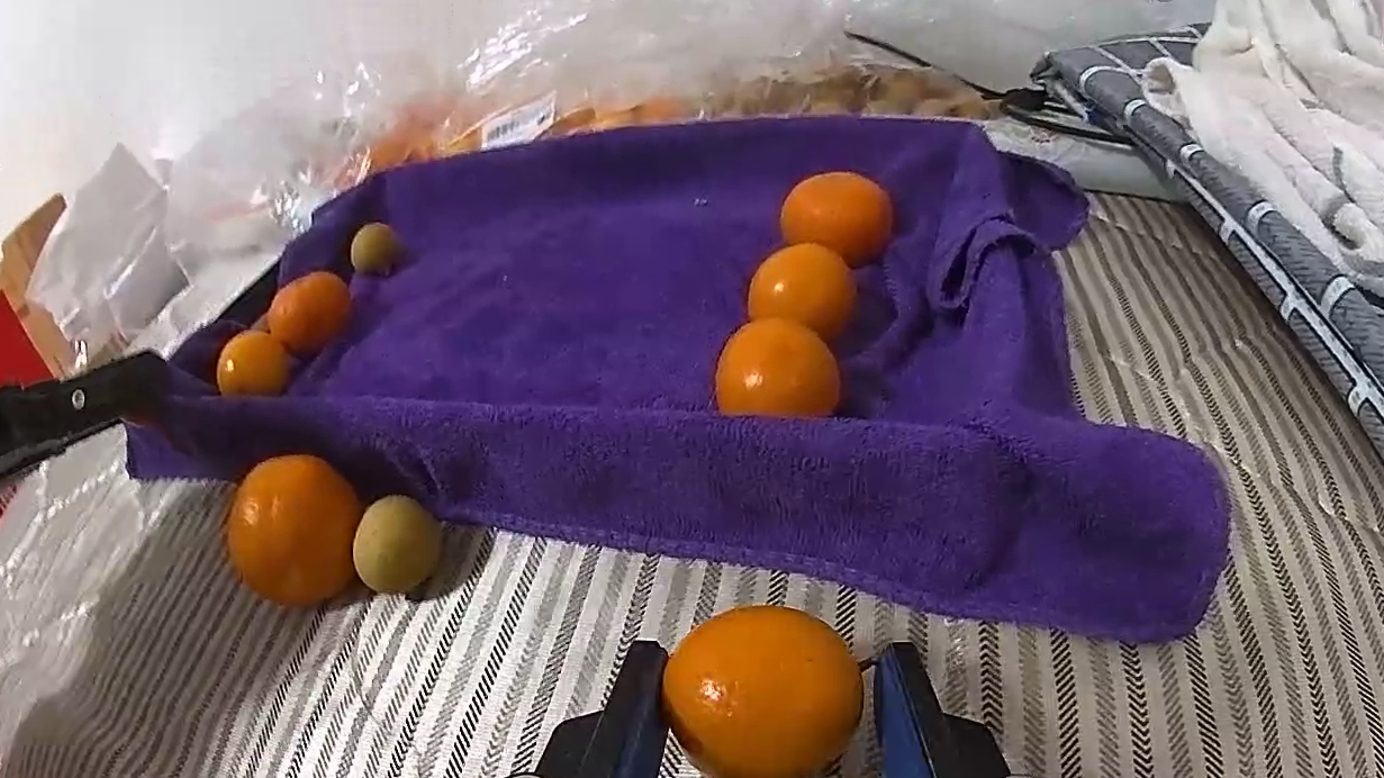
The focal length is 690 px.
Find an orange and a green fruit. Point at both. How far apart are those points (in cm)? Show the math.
Orange: at (762, 694), depth ≈ 10.0 cm
Green fruit: at (397, 544), depth ≈ 15.5 cm
Gap across the image ≈ 9.4 cm
Depth gap = 15.5 - 10.0 = 5.5 cm
Distance = √(gap across the image² + depth gap²) = √(9.4² + 5.5²) = 10.9 cm
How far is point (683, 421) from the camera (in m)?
0.14
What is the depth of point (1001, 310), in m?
0.16
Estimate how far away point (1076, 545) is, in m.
0.13
